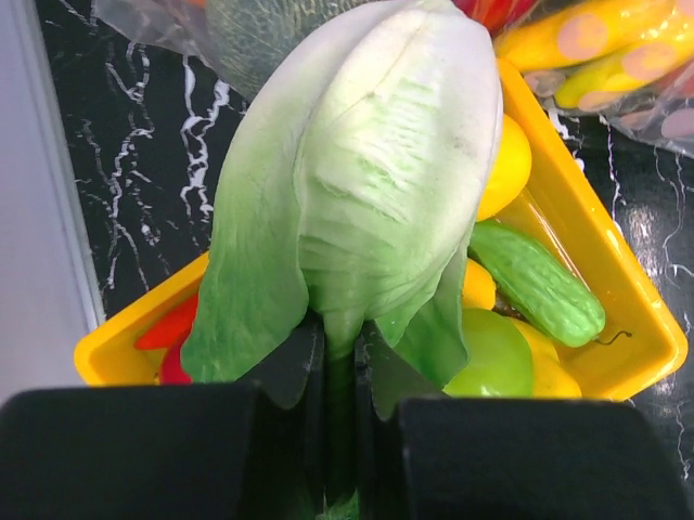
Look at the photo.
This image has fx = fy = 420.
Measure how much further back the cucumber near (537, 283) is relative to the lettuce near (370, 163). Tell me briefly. I'd say 17.2 cm.
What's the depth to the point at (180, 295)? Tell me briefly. Estimated at 30.8 cm.
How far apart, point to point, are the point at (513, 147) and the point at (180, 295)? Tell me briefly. About 25.2 cm, straight-line.
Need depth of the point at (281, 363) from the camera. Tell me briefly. About 9.2 cm from the camera.
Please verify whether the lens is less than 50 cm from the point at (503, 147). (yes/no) Yes.
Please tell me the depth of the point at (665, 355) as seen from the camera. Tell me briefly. I'd say 28.5 cm.
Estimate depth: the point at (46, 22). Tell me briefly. About 34.9 cm.
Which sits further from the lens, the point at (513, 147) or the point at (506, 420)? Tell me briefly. The point at (513, 147) lies farther out.
